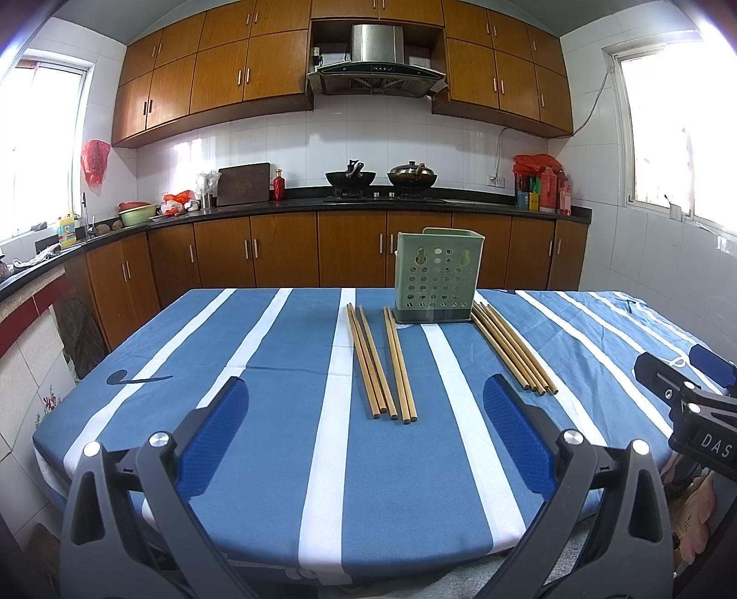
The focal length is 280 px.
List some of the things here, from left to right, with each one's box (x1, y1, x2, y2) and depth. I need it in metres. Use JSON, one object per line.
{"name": "blue striped tablecloth", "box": [34, 288, 718, 584], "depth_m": 0.182}
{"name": "dark cutting board", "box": [216, 163, 271, 206], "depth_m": 1.832}
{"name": "red bottle", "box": [273, 169, 285, 201], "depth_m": 1.840}
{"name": "range hood", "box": [307, 24, 447, 97], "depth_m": 1.277}
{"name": "metal cooking pot", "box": [326, 160, 376, 190], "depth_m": 1.569}
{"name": "metal cooking pot", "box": [387, 161, 437, 189], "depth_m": 1.627}
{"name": "green plastic utensil holder", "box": [394, 228, 485, 324], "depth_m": 0.422}
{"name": "wooden chopstick", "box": [474, 303, 546, 395], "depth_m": 0.284}
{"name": "red plastic bag", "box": [513, 154, 563, 176], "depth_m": 1.847}

